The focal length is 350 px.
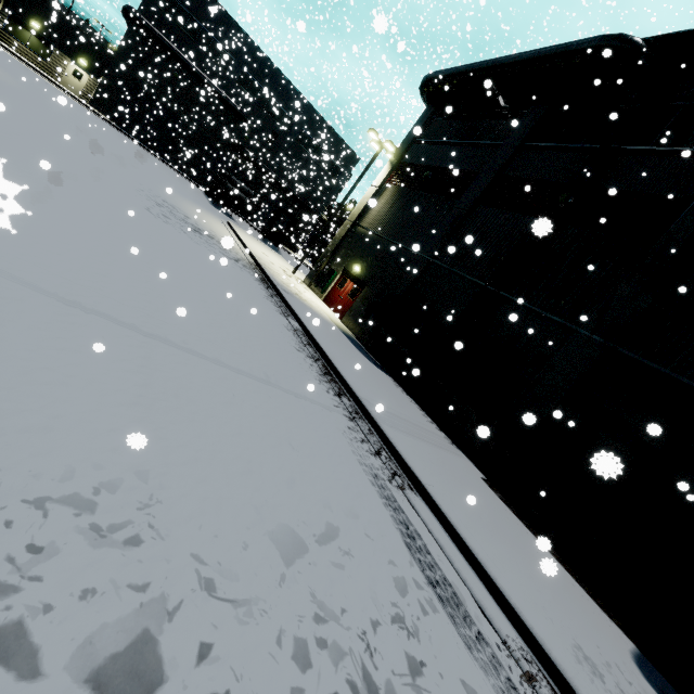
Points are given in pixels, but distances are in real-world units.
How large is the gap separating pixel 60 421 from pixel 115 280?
3.74m

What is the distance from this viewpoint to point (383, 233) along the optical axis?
19047mm

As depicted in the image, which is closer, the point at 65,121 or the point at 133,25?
the point at 65,121

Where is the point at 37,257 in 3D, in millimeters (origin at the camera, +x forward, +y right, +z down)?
(4887, -4360, -1260)

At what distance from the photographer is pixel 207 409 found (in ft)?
14.6

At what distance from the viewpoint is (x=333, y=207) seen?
61281mm

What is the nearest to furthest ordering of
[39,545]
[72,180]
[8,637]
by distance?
[8,637] → [39,545] → [72,180]

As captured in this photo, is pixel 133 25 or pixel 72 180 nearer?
pixel 72 180

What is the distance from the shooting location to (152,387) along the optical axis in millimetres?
4113

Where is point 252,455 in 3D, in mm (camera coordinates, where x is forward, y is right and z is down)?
(4242, -1160, 1332)

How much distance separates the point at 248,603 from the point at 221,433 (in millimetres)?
1965

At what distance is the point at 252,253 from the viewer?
60.5 feet

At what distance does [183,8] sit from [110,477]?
45892 millimetres

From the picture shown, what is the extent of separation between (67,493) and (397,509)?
14.4ft

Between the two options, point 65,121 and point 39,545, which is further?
point 65,121

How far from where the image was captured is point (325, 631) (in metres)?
2.90

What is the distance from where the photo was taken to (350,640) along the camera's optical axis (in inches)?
117

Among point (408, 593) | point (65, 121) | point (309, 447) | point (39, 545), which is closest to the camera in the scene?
point (39, 545)

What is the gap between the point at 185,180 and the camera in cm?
3531

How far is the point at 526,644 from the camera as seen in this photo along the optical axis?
4488 mm

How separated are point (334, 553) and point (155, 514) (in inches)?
75.0

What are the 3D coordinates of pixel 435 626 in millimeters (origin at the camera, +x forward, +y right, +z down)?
(3818, 972, 3073)

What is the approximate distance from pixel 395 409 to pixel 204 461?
269 inches
